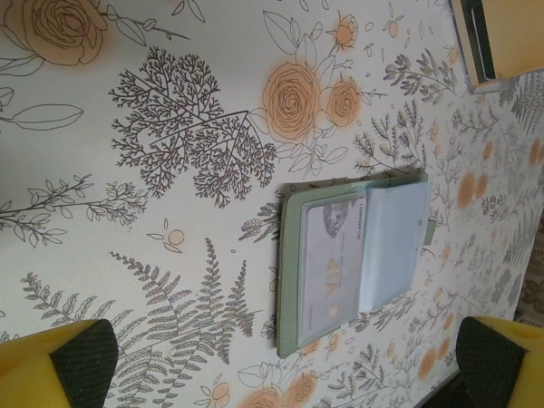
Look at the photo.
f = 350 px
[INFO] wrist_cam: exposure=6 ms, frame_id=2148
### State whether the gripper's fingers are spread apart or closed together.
The gripper's fingers are spread wide apart.

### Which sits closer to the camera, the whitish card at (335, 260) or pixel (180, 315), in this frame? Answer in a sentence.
That's pixel (180, 315).

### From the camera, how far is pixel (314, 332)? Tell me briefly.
Maybe 22.6cm.

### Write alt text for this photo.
A green-edged holder with a VIP card lies on a floral-patterned surface between two yellow and black gripper fingers.

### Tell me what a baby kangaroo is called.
A baby kangaroo is called a joey.

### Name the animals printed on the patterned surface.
No animals, just flowers and plants.

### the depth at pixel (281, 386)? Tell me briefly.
About 23.4cm.

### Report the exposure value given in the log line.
The exposure is 6 ms.

